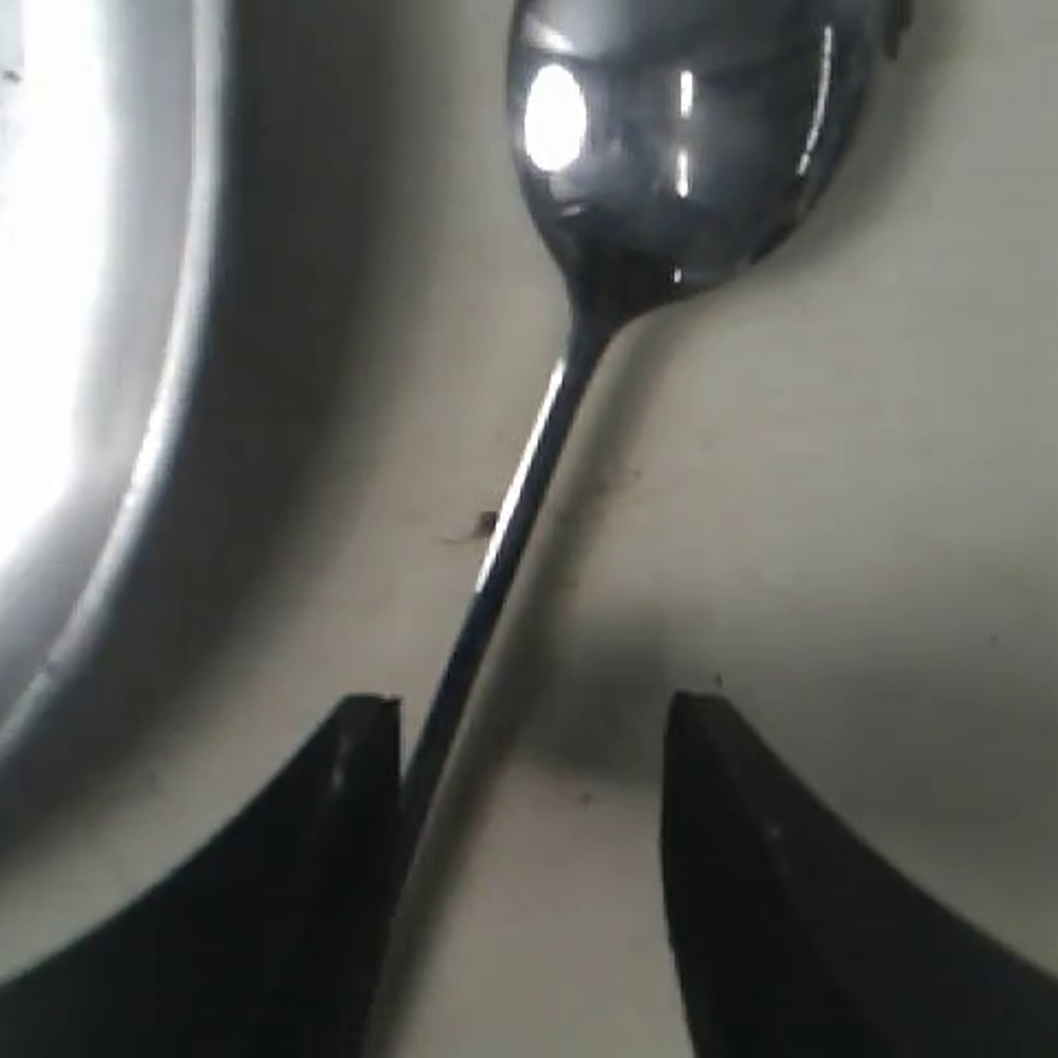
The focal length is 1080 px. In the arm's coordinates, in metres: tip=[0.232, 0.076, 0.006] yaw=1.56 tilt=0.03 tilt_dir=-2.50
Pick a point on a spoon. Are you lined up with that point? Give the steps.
Spoon: at (589, 331)
Where the gripper would land: (538, 689)
Error right in the image ≈ 0.004 m
Error up in the image ≈ 0.047 m
Image right, in the arm's axes = (cos(yaw), sin(yaw)) = (cos(1.56), sin(1.56)) = (0.011, 1.000)
Image up, in the arm's axes = (-sin(yaw), cos(yaw)) = (-1.000, 0.011)
Move = error right × image right + error up × image up = 0.004 × (0.011, 1.000) + 0.047 × (-1.000, 0.011) = (-0.047, 0.005) m
Goal = tip + move = (0.232, 0.076) + (-0.047, 0.005) = (0.185, 0.081) m
Length of the move = √((-0.047)² + 0.005²) = 0.047 m
Lined up (within 0.02 m)? 0.047 ≥ 0.02, so no
